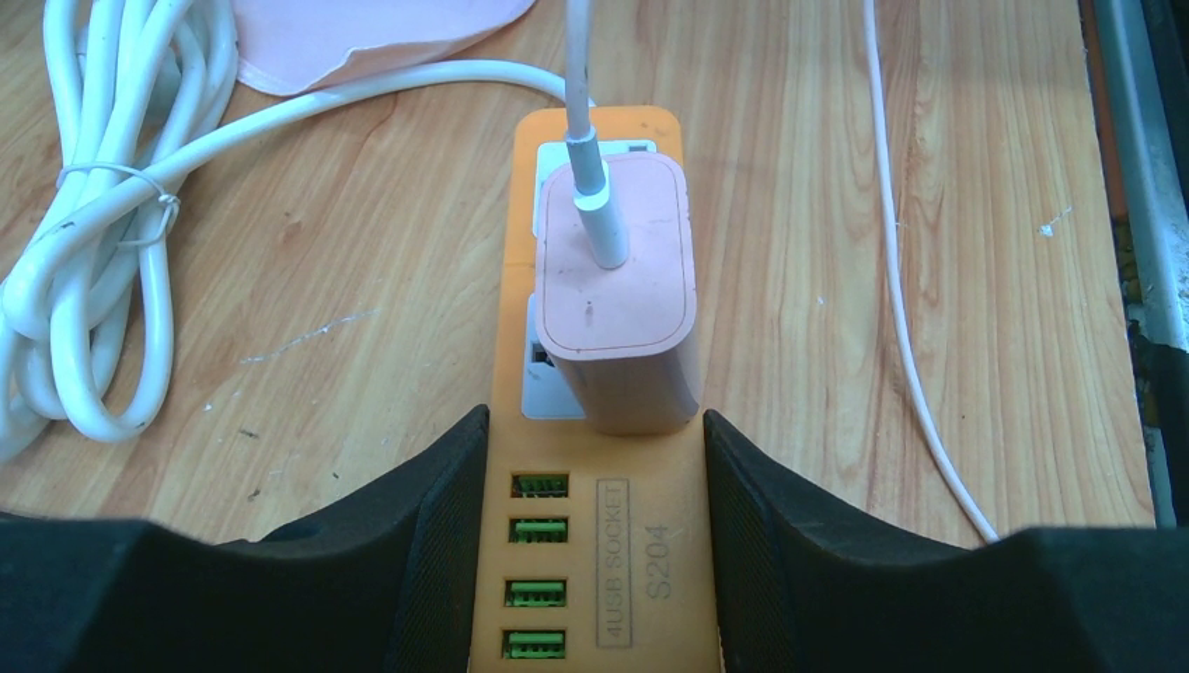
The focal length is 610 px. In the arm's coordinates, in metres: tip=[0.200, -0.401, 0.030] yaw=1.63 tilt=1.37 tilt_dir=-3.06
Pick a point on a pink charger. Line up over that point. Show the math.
Pink charger: at (617, 314)
Going straight down, the gripper lands at: (602, 417)
Error right in the image ≈ 0.008 m
Error up in the image ≈ -0.004 m
Image right, in the arm's axes = (cos(yaw), sin(yaw)) = (cos(1.63), sin(1.63)) = (-0.059, 0.998)
Image up, in the arm's axes = (-sin(yaw), cos(yaw)) = (-0.998, -0.059)
Move = error right * image right + error up * image up = 0.008 * (-0.059, 0.998) + (-0.004) * (-0.998, -0.059) = (0.004, 0.008) m
Goal = tip + move = (0.200, -0.401) + (0.004, 0.008) = (0.204, -0.393) m
Length of the move = sqrt(0.004^2 + 0.008^2) = 0.009 m
Lined up before moving (within 0.02 m)? 0.009 < 0.02, so yes
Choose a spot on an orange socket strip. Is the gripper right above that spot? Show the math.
Orange socket strip: at (633, 623)
Going straight down, the gripper lands at: (602, 417)
Error right in the image ≈ 0.008 m
Error up in the image ≈ -0.048 m
Image right, in the arm's axes = (cos(yaw), sin(yaw)) = (cos(1.63), sin(1.63)) = (-0.059, 0.998)
Image up, in the arm's axes = (-sin(yaw), cos(yaw)) = (-0.998, -0.059)
Move = error right * image right + error up * image up = 0.008 * (-0.059, 0.998) + (-0.048) * (-0.998, -0.059) = (0.047, 0.011) m
Goal = tip + move = (0.200, -0.401) + (0.047, 0.011) = (0.247, -0.390) m
Length of the move = sqrt(0.047^2 + 0.011^2) = 0.048 m
Lined up (within 0.02 m)? 0.048 >= 0.02, so no
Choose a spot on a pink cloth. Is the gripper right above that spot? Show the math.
Pink cloth: at (316, 42)
Going straight down, the gripper lands at: (602, 417)
Error right in the image ≈ -0.119 m
Error up in the image ≈ 0.160 m
Image right, in the arm's axes = (cos(yaw), sin(yaw)) = (cos(1.63), sin(1.63)) = (-0.059, 0.998)
Image up, in the arm's axes = (-sin(yaw), cos(yaw)) = (-0.998, -0.059)
Move = error right * image right + error up * image up = -0.119 * (-0.059, 0.998) + 0.160 * (-0.998, -0.059) = (-0.153, -0.128) m
Goal = tip + move = (0.200, -0.401) + (-0.153, -0.128) = (0.047, -0.529) m
Length of the move = sqrt((-0.153)^2 + (-0.128)^2) = 0.199 m
Lined up (within 0.02 m)? 0.199 >= 0.02, so no
